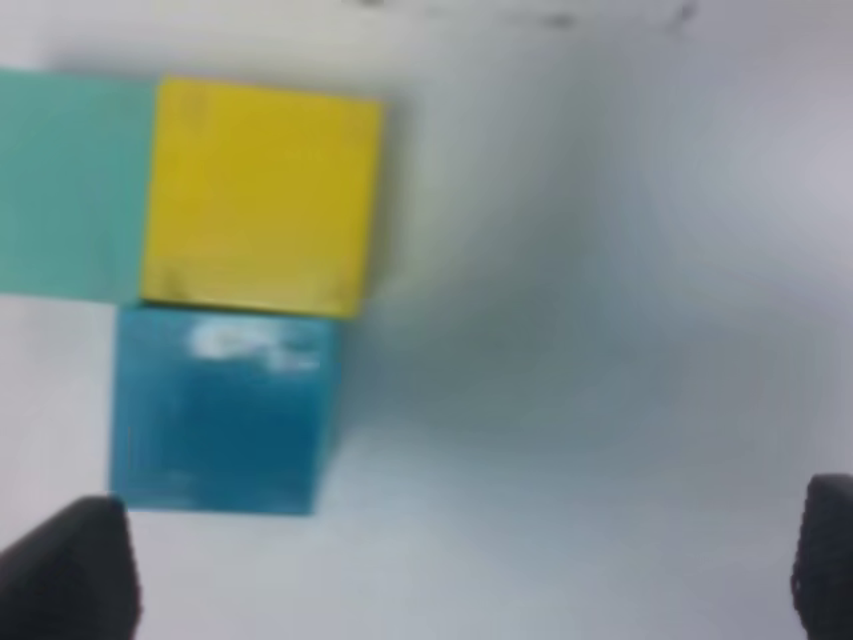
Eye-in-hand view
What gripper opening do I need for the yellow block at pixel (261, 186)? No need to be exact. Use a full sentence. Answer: In reality, the yellow block at pixel (261, 186) is 0.04 m wide.
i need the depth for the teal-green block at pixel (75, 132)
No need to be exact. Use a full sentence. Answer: The camera is separated from the teal-green block at pixel (75, 132) by 0.15 m.
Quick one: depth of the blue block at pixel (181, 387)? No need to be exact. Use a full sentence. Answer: From where the picture was taken, the blue block at pixel (181, 387) is about 0.15 m away.
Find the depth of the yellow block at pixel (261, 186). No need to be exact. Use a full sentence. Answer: In camera coordinates, the yellow block at pixel (261, 186) has a depth of 0.15 m.
